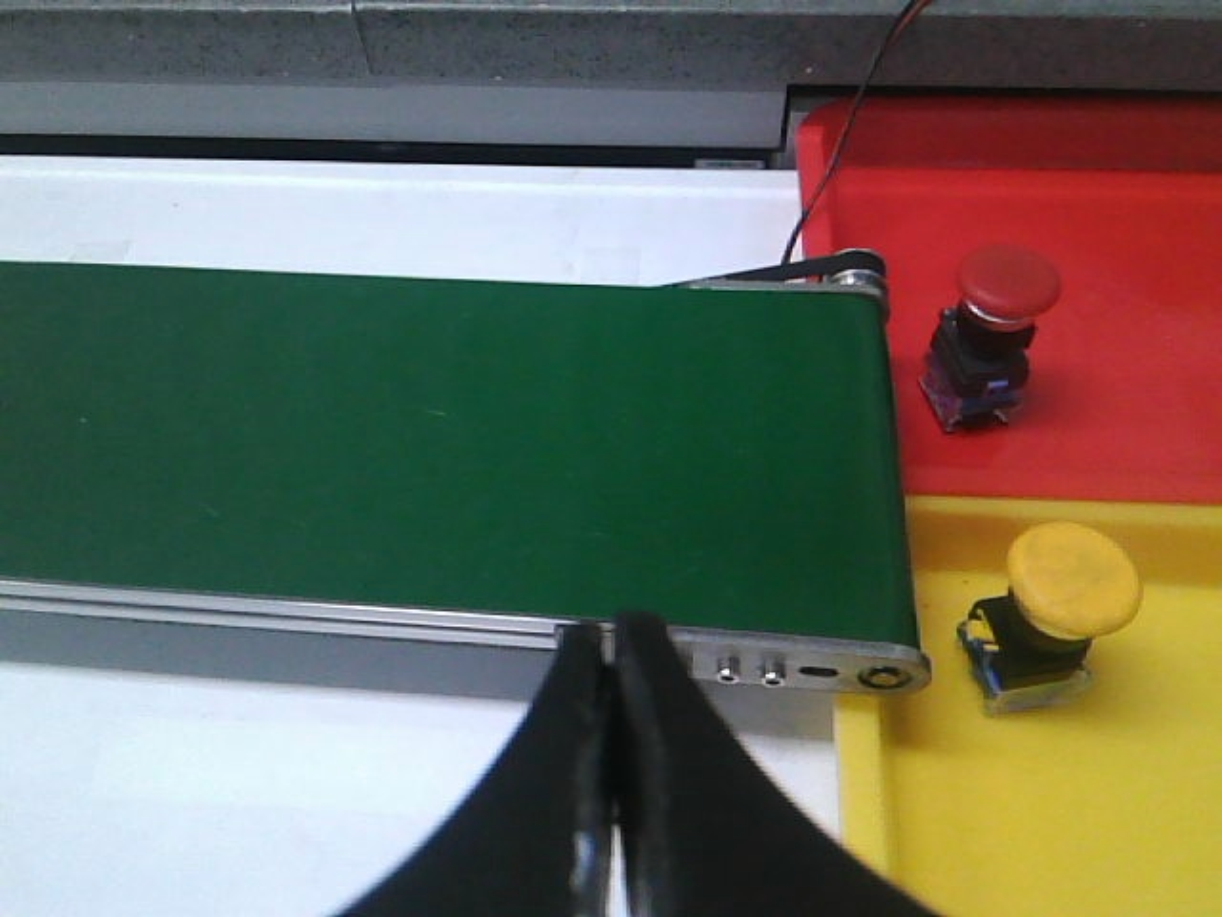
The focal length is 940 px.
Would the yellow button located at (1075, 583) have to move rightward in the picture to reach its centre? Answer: no
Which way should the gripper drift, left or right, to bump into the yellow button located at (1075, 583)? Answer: right
